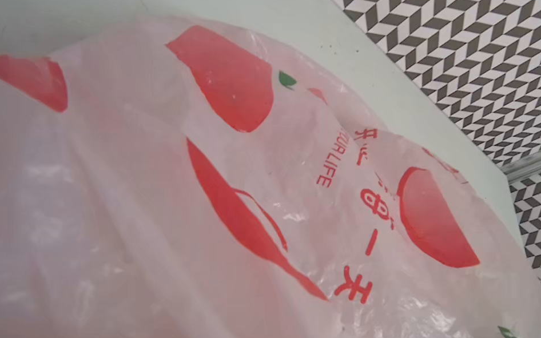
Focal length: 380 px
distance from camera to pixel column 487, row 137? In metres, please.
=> 0.743
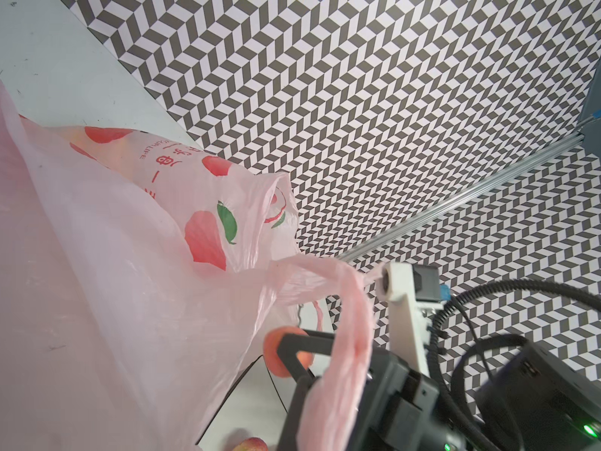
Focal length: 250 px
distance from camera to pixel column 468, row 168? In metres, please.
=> 0.824
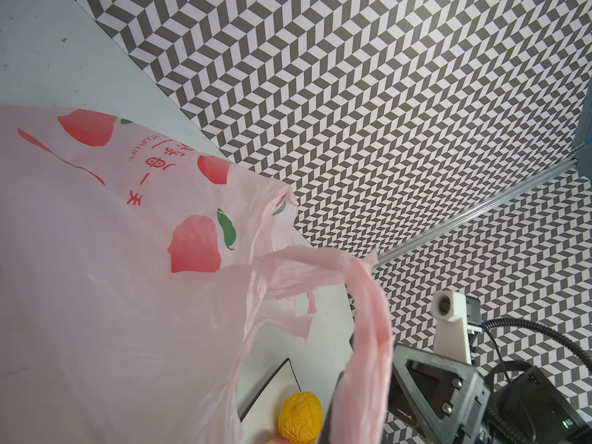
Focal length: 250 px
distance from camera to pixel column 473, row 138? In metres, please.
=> 0.656
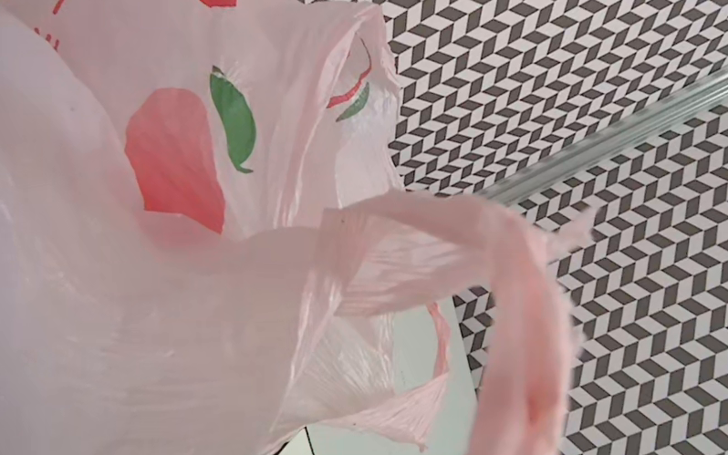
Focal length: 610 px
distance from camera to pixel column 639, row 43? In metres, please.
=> 0.803
